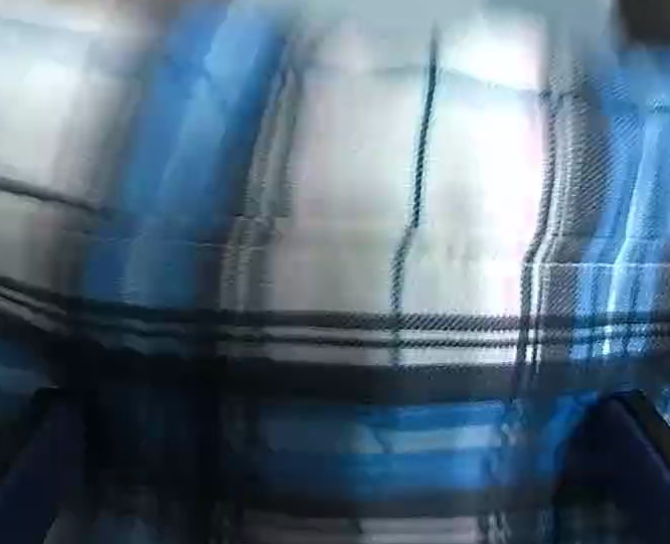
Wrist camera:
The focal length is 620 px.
**need distance the spot at (447,450) to the spot at (652,334)
A) 4 centimetres
B) 2 centimetres**
A) 4 centimetres

**How far off is the spot at (297,449) from whoever took this picture?
A) 7 centimetres
B) 15 centimetres
C) 10 centimetres
D) 22 centimetres**
C) 10 centimetres

**depth from camera for the spot at (447,450)
A) 5 centimetres
B) 10 centimetres**
B) 10 centimetres

